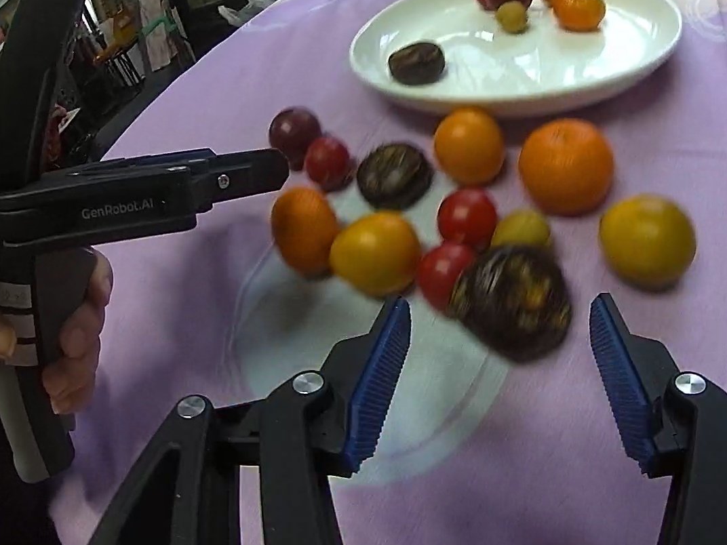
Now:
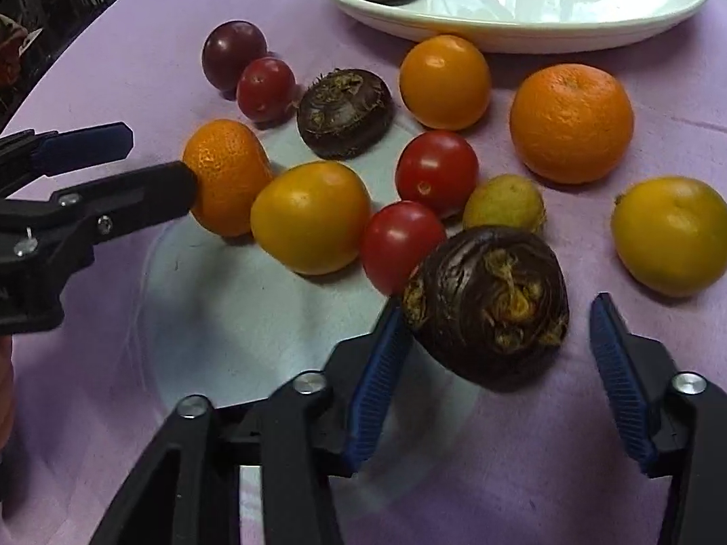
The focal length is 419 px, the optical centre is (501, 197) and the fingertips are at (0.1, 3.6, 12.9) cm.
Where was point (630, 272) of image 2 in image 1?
[617, 273]
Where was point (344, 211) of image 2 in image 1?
[401, 247]
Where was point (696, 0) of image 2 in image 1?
[666, 48]
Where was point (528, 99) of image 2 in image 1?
[530, 153]
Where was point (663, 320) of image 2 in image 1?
[647, 309]
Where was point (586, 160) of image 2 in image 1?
[578, 195]
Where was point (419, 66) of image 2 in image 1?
[447, 137]
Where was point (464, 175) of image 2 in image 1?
[488, 217]
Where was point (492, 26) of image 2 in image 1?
[503, 97]
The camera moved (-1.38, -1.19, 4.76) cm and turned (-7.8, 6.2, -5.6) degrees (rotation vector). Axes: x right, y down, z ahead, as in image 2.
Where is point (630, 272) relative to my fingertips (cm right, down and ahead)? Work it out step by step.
In image 1: (617, 273)
Lens distortion: small
Corrected for the turn = (617, 273) rotated by (7.8, -6.2, 5.6) degrees = (563, 222)
Disparity in x = 563 - 630 = -67 px
Pixels from centre = 563 - 501 = 62 px
Depth = (focal length * move right - pixels from centre * move ahead) / disparity = (419 * (-1.38) - 62 * 4.76) / (-67) = (-578.22 - 295.12) / (-67) = -873.34 / (-67) = 13.0 cm
Right of the camera ≈ 4.2 cm
Down from the camera ≈ 2.4 cm
From the fingertips = (right, down, depth) - fingertips = (4.2, 2.4, 13.0) - (0.1, 3.6, 12.9) = (4.1, -1.2, 0.1) cm
If I closed now, would that point be between the fingertips? maybe
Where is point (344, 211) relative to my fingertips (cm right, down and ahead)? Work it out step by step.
In image 1: (401, 247)
Lens distortion: small
Corrected for the turn = (401, 247) rotated by (7.8, -6.2, 5.6) degrees = (351, 178)
Disparity in y = 178 - 211 = -33 px
Pixels from centre = 178 - 197 = -19 px
Depth = (focal length * move down - pixels from centre * move ahead) / disparity = (419 * (-1.19) - (-19) * 4.76) / (-33) = (-498.61 - (-90.44)) / (-33) = -408.17 / (-33) = 12.4 cm
Right of the camera ≈ -4.9 cm
Down from the camera ≈ 0.5 cm
From the fingertips = (right, down, depth) - fingertips = (-4.9, 0.5, 12.4) - (0.1, 3.6, 12.9) = (-5.0, -3.1, -0.5) cm
If I closed now, would that point be between the fingertips? no
